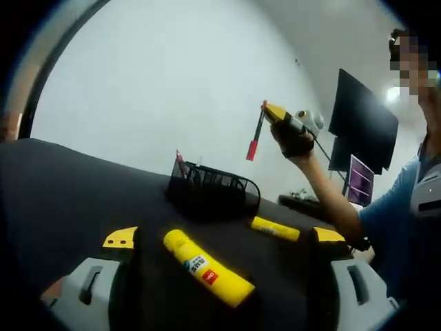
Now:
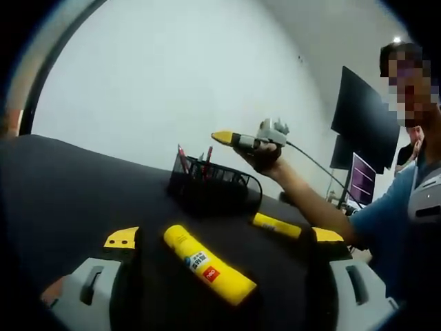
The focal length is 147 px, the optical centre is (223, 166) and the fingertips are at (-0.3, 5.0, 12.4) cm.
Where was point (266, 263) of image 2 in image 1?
[264, 266]
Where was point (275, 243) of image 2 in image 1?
[274, 246]
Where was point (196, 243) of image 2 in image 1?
[195, 246]
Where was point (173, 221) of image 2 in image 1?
[173, 224]
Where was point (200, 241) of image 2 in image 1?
[199, 245]
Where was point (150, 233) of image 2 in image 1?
[149, 233]
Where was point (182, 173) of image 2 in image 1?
[181, 178]
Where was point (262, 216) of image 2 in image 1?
[260, 219]
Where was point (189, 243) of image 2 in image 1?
[188, 247]
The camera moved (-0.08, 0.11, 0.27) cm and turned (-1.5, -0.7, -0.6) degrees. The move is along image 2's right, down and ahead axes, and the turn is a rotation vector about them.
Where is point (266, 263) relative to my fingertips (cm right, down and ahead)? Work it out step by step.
Same point in image 1: (264, 266)
Lens distortion: too large to triangulate
Depth by eye ~ 16.3 cm
Right of the camera ~ 5.9 cm
Down from the camera ~ 13.3 cm
From the fingertips = (right, down, depth) - fingertips = (5.9, 13.3, 16.3) - (-0.3, 5.0, 12.4) = (6.2, 8.3, 3.9) cm
Between the fingers? no
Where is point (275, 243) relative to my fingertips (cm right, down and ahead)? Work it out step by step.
Same point in image 1: (274, 246)
Lens distortion: too large to triangulate
Depth by eye ~ 23.1 cm
Right of the camera ~ 9.7 cm
Down from the camera ~ 14.3 cm
From the fingertips = (right, down, depth) - fingertips = (9.7, 14.3, 23.1) - (-0.3, 5.0, 12.4) = (10.0, 9.3, 10.7) cm
Between the fingers? no
